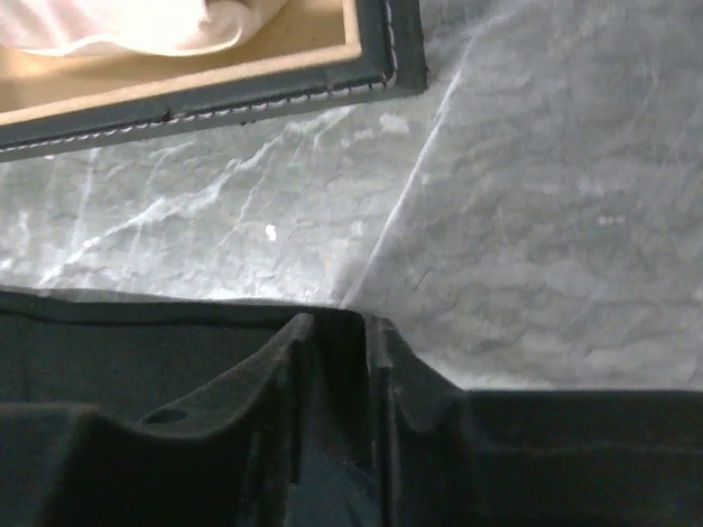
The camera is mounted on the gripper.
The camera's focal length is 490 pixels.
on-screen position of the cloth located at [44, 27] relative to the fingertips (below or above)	Above
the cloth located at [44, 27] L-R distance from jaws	Left: 8.1 centimeters
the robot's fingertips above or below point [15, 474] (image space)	Above
